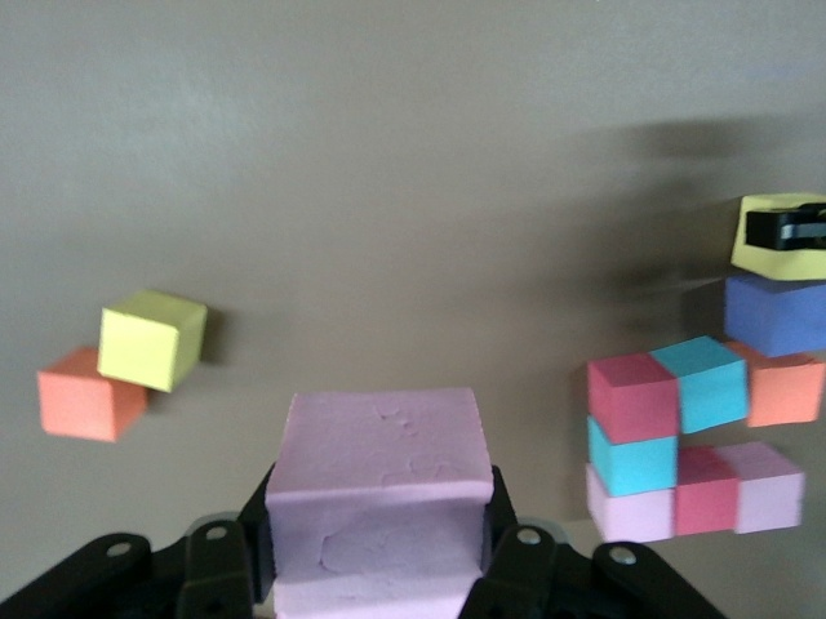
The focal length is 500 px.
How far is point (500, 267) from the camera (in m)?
0.461
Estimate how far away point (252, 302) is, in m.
0.467
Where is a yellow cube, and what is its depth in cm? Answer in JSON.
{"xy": [154, 339], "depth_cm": 41.1}
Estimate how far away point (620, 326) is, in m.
0.483
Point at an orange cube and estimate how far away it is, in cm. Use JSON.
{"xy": [88, 401], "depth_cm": 43.5}
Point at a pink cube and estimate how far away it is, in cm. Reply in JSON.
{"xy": [382, 490], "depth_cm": 12.7}
